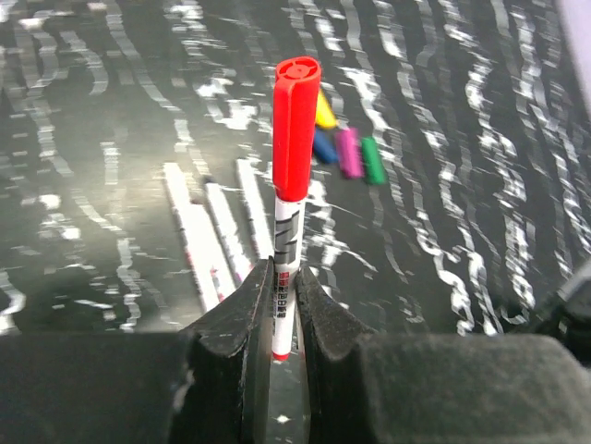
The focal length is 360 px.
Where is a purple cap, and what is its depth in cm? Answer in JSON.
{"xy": [347, 142], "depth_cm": 30.3}
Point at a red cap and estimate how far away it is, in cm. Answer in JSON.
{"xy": [296, 74], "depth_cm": 9.0}
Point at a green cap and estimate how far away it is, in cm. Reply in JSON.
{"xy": [372, 161], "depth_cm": 31.4}
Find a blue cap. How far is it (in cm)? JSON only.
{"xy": [325, 152], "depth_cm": 29.3}
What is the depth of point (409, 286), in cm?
33.7
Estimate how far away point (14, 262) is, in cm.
20.1
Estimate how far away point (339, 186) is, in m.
0.308
